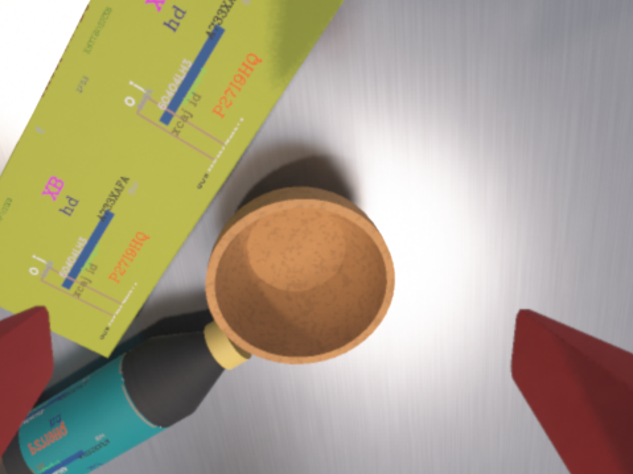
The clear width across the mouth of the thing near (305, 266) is 3.6 inches.
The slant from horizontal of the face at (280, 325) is 70 deg.
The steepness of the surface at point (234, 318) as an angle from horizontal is 84 deg.
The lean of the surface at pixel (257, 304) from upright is 30 deg.
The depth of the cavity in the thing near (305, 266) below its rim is 1.8 inches.
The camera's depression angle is 64 deg.
